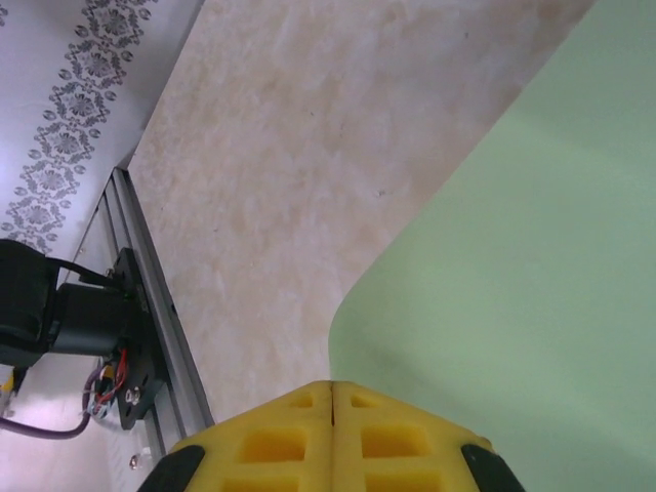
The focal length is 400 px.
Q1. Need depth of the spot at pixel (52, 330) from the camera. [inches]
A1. 12.9

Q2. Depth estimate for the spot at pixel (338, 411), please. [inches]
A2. 2.9

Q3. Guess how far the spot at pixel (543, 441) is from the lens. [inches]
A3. 4.9

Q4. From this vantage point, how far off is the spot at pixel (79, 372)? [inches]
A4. 19.1

